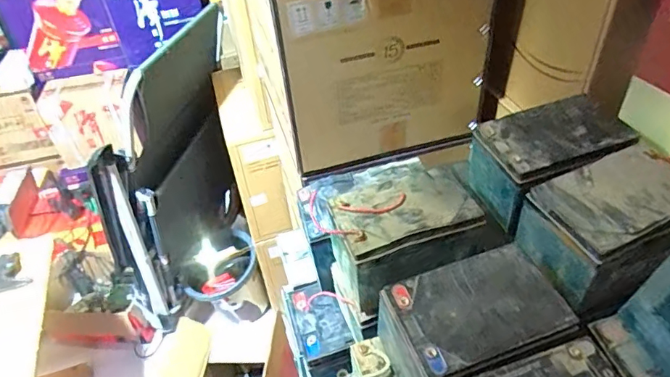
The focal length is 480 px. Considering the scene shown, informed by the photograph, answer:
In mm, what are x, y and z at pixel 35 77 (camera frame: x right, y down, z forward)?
(-1097, -406, 1753)

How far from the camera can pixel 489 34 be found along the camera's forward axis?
73.2 centimetres

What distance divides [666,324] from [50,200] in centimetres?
192.0

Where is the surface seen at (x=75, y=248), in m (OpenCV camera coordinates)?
(-0.922, 0.212, 1.695)

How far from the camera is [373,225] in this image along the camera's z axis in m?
0.504

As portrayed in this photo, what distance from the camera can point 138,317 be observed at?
1.571 m

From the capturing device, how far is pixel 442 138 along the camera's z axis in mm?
838

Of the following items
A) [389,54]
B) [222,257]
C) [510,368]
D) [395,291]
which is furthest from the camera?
[222,257]

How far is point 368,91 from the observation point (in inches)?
29.03

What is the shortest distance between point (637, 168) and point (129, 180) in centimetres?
127.5

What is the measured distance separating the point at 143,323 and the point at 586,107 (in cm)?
147.6

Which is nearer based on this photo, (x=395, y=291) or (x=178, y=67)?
(x=395, y=291)

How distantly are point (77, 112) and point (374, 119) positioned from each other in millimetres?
1376

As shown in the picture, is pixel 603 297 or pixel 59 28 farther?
pixel 59 28

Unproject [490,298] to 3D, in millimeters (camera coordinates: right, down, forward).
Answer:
(141, 100, 435)

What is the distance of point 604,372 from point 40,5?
1.900 metres

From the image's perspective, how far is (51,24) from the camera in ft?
5.522

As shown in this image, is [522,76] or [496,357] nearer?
[496,357]

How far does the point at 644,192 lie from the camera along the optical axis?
44.8 cm

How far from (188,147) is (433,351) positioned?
43.90 inches

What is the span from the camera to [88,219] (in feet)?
5.791

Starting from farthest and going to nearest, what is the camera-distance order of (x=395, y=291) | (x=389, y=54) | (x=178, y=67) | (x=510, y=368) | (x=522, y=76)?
(x=178, y=67) > (x=522, y=76) > (x=389, y=54) > (x=395, y=291) > (x=510, y=368)

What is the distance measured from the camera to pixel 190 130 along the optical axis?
1.401 meters
